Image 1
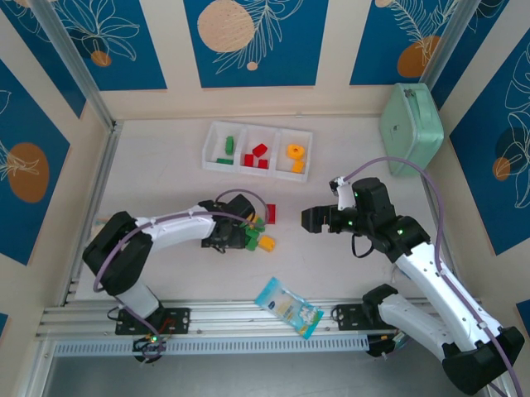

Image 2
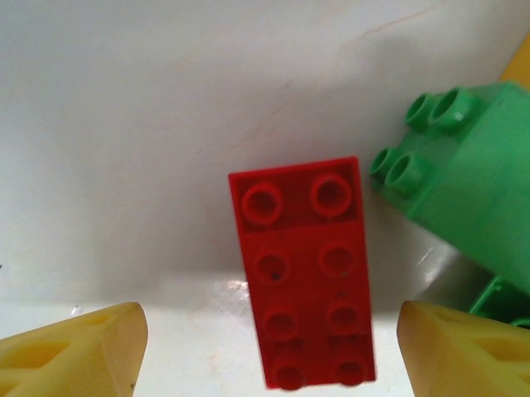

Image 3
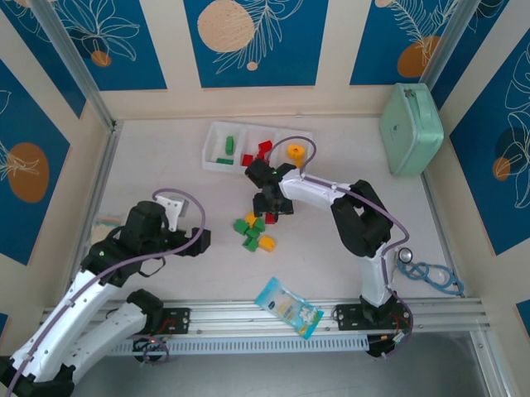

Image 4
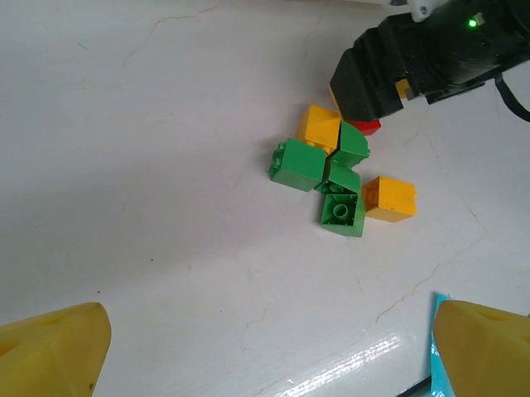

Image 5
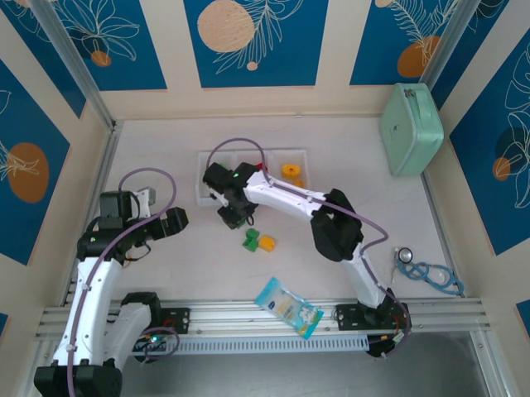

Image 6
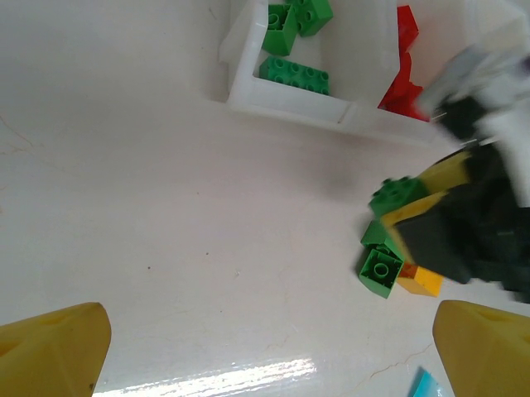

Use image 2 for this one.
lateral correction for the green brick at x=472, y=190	right
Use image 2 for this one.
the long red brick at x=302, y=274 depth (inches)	3.2
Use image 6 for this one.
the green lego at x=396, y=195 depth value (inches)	9.6
